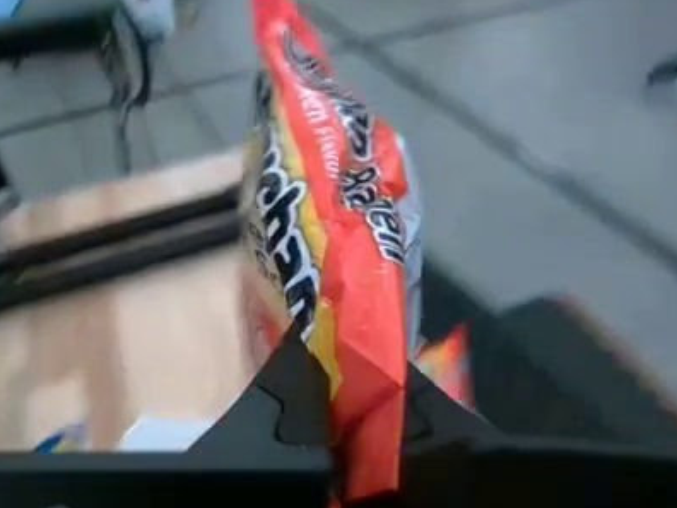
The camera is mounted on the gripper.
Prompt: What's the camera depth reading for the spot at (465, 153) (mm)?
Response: approx. 1997 millimeters

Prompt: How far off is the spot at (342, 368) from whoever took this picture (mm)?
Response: approx. 81 millimeters

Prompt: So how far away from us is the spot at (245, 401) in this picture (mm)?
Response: approx. 68 millimeters

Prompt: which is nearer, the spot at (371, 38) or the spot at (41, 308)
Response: the spot at (41, 308)

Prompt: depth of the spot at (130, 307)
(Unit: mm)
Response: approx. 480 millimeters

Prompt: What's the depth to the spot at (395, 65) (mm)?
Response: approx. 2526 millimeters

